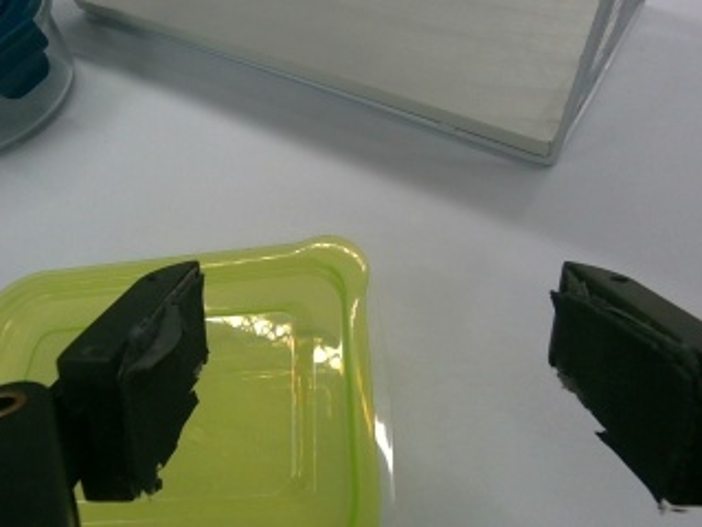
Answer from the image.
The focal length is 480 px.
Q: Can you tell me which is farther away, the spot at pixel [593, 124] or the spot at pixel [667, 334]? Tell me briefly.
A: The spot at pixel [593, 124], it's more distant.
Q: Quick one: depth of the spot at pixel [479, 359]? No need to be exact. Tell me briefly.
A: Roughly 8 in.
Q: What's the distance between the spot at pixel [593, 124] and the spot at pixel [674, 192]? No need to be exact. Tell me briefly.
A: Around 2 in.
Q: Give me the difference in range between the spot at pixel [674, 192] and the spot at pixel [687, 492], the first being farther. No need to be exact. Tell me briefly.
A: The gap is 7 in.
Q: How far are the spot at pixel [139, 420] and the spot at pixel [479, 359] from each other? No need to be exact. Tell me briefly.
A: About 6 in.
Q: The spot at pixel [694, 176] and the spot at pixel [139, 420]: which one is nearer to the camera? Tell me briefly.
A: The nearer one is the spot at pixel [139, 420].
